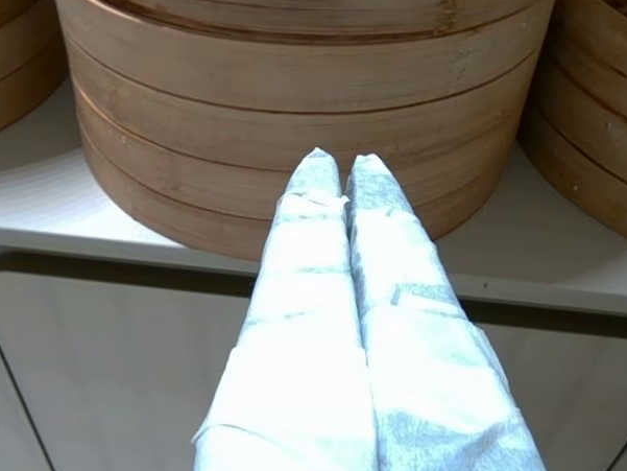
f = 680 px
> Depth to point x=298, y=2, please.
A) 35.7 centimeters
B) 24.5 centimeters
B)
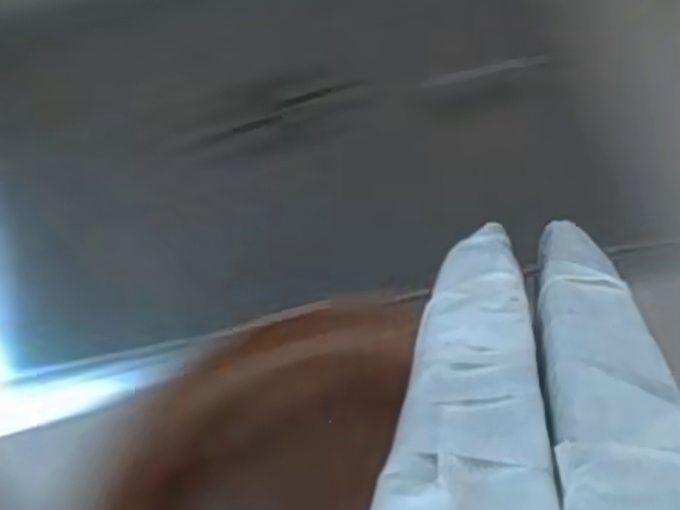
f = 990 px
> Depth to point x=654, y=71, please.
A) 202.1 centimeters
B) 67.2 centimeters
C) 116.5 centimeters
B)
